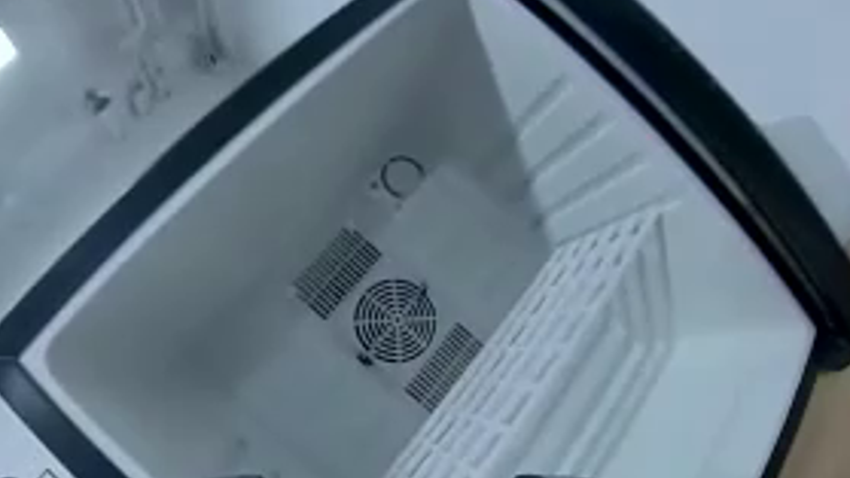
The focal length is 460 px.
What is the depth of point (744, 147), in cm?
27.6
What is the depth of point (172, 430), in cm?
26.4
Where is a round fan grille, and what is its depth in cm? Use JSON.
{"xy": [394, 318], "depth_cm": 44.9}
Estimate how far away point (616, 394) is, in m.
0.41
